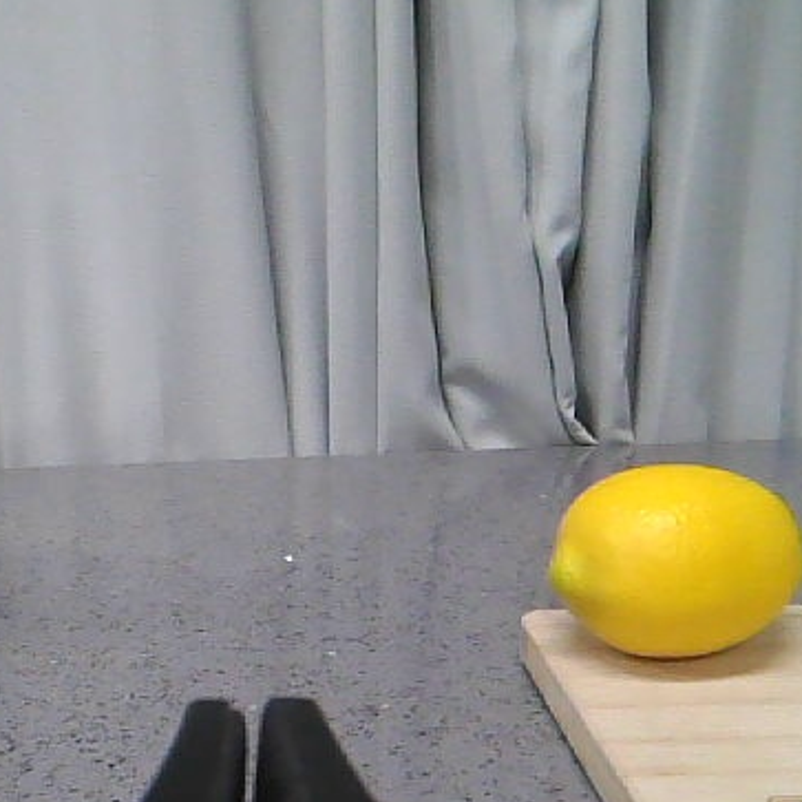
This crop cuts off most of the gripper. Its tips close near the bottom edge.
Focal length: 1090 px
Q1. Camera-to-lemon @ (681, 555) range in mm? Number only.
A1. 340

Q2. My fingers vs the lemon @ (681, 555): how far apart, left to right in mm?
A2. 136 to the right

